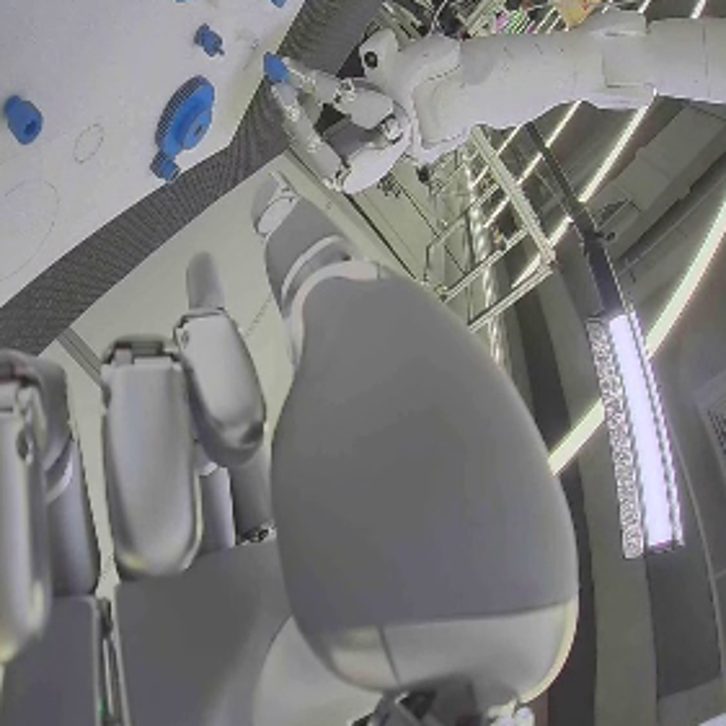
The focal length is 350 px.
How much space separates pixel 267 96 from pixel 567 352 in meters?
2.947

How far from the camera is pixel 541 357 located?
9.478ft

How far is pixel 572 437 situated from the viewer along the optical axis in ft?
5.057

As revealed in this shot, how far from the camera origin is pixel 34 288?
189 millimetres

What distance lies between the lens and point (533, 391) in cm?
282.6

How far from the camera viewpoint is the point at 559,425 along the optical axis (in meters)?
2.544

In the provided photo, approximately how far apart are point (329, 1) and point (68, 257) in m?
0.392

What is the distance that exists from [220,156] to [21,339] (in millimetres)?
311

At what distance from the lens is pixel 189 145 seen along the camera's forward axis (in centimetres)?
25.1

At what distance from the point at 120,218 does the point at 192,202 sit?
0.611ft

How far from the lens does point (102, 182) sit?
7.72 inches

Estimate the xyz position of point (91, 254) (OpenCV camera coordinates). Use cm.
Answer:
(-24.6, -7.9, 24.9)

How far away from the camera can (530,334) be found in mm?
3027

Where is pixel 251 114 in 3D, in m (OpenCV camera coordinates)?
(-0.141, -0.268, 0.405)

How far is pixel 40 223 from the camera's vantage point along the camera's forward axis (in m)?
0.152

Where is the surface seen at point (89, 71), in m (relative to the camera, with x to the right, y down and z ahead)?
(-0.135, -0.122, 0.116)

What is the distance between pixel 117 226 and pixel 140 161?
6.7 cm
